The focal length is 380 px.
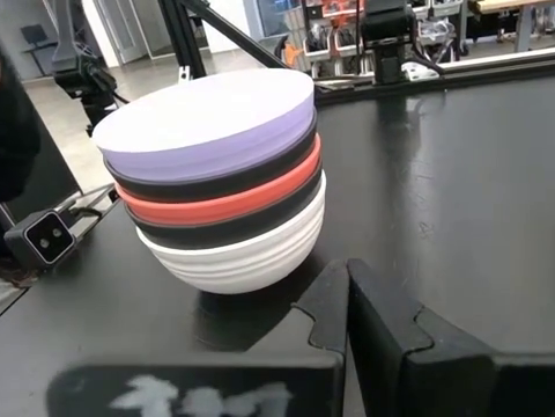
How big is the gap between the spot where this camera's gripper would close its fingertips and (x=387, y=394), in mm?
44

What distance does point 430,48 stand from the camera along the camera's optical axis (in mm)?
1944

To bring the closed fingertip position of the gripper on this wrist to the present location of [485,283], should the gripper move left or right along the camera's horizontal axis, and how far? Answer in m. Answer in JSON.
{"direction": "right", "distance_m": 0.125}

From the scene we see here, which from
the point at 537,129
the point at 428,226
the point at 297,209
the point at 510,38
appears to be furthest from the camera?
the point at 510,38

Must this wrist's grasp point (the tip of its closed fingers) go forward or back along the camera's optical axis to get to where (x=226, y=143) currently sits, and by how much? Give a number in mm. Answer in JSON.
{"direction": "forward", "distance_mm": 93}

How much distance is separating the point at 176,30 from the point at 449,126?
479 millimetres

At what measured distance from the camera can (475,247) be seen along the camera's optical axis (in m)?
0.279

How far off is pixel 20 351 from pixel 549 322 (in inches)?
14.86

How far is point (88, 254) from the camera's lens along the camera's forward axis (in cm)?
40.6

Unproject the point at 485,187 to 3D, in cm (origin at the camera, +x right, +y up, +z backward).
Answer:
(19.9, 2.1, -34.3)

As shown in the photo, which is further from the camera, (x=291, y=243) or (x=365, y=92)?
(x=365, y=92)

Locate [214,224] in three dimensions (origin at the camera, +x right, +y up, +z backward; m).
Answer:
(-0.036, -0.009, -0.222)

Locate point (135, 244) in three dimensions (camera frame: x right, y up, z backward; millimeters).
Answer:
(-145, -38, -400)

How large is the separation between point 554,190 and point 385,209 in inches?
5.87

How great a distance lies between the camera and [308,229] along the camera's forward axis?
26.3 cm

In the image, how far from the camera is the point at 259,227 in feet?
0.765

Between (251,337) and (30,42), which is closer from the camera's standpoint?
(251,337)

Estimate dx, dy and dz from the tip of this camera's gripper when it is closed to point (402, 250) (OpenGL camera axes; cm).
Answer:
(8.3, -1.5, -18.9)

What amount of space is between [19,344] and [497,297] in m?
0.363

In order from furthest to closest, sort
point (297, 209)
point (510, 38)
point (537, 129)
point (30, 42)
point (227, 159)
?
point (30, 42)
point (510, 38)
point (537, 129)
point (297, 209)
point (227, 159)

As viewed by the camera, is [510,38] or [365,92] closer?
[365,92]

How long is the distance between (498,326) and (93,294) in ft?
1.068

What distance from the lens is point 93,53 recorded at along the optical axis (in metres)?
0.755

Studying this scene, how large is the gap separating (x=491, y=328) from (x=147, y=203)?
22.1 cm

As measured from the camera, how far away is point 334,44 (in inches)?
80.47

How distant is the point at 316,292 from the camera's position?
81 mm

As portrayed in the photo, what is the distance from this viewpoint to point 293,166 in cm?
23.5
